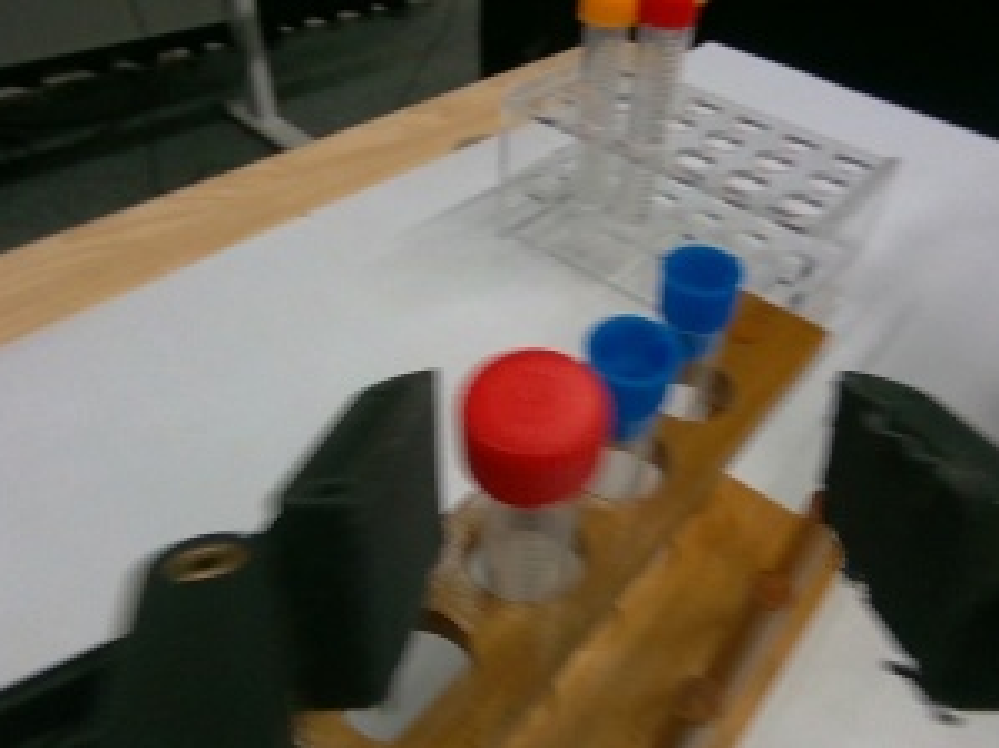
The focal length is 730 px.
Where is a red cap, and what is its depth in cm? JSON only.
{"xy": [536, 409], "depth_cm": 9.7}
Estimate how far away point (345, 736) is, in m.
0.11
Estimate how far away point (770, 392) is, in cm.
17.3
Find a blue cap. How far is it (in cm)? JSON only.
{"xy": [633, 358], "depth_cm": 12.5}
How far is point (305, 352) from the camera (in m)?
0.29
